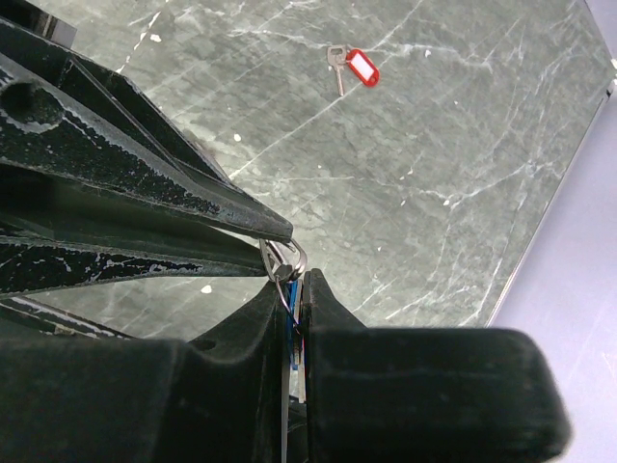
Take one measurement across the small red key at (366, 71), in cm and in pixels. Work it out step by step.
Actual size ≈ 4.6 cm
Edge pixels: (350, 52), (376, 83)
Apparent size = √((376 - 350)² + (83 - 52)²) = 40 px
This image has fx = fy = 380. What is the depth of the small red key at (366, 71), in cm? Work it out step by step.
Distance from the camera = focal length · actual size / apparent size = 380 · 4.6 / 40 = 43.7 cm
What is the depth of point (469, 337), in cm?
3.4
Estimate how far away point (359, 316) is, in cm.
48.8
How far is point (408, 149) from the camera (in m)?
0.479
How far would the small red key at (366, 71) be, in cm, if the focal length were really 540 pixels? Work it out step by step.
Distance from the camera = focal length · actual size / apparent size = 540 · 4.6 / 40 = 62.1 cm
